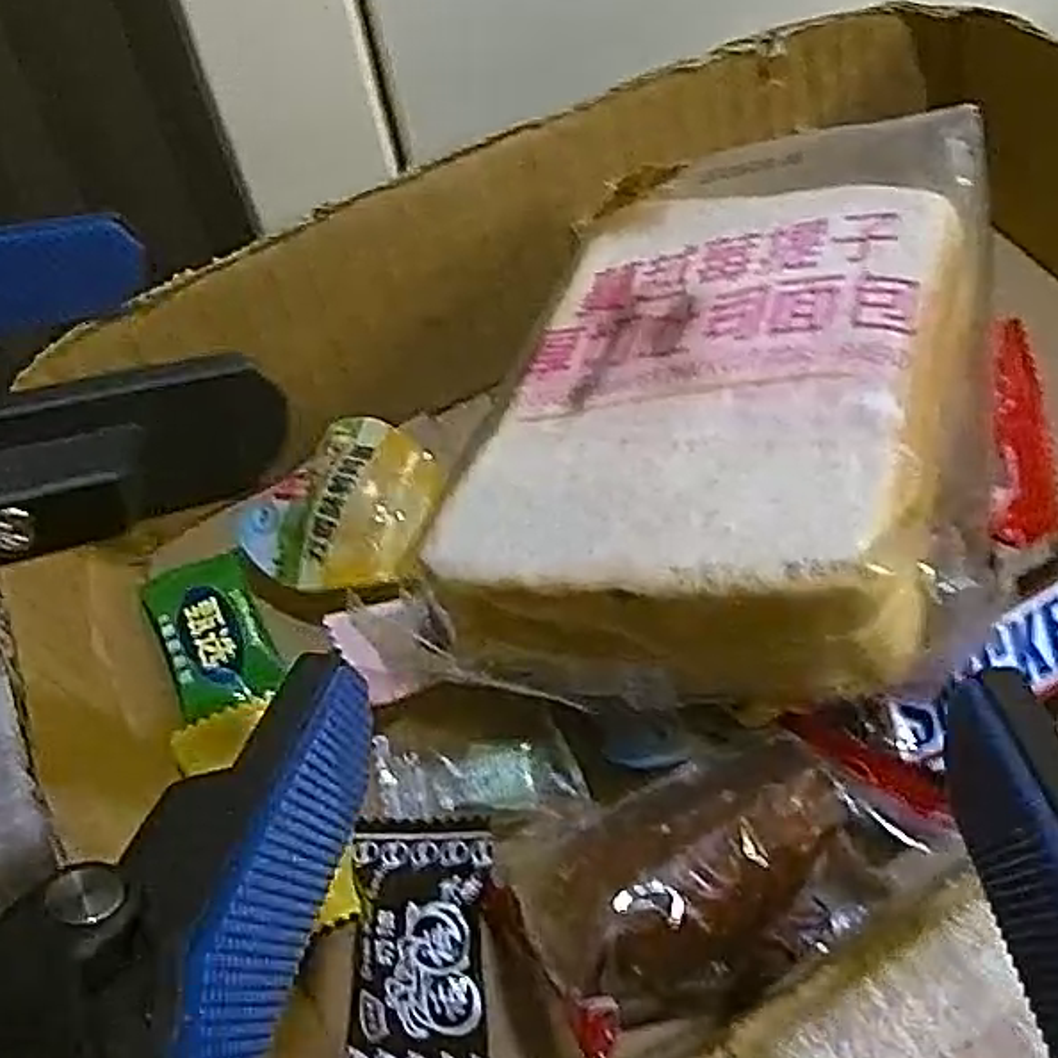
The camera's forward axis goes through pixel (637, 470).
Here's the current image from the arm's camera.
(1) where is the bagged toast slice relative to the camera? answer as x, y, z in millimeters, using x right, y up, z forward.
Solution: 12, -12, 164
